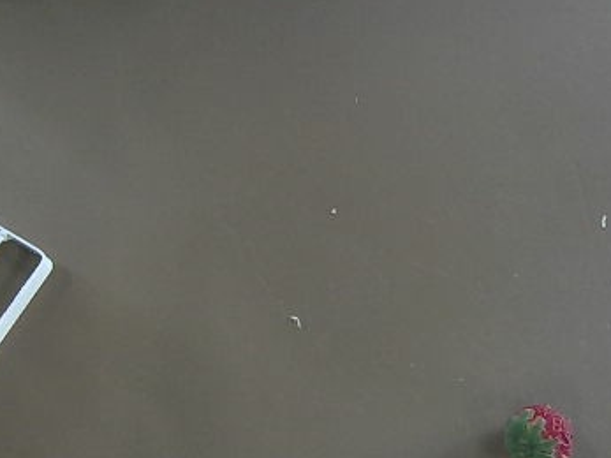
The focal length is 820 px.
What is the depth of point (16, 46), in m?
0.454
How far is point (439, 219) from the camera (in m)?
0.440
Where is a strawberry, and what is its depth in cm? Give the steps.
Location: (539, 434)
Edge pixels: (506, 438), (571, 438)
Size in pixels = 571 - 506 = 65 px
Physical size ≈ 3.0 cm
Distance from the camera = focal length * physical size / size in pixels = 820 * 3.0 / 65 = 37.8 cm
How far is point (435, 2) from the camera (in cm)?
47.7
